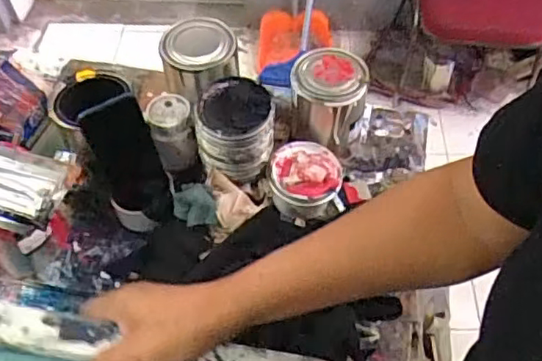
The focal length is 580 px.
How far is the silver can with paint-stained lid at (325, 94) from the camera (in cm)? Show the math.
Opposite edges: (335, 47), (336, 153)
Real size ≈ 15.7 cm
Apparent size = sqrt((336 - 335)^2 + (153 - 47)^2) = 106 px
Distance from the camera = focal length * real size / apparent size = 580 * 15.7 / 106 = 85.9 cm
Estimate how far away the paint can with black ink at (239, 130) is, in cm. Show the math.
Opposite edges: (238, 76), (238, 184)
Real size ≈ 15.0 cm
Apparent size = 184 - 76 = 108 px
Distance from the camera = focal length * real size / apparent size = 580 * 15.0 / 108 = 80.6 cm
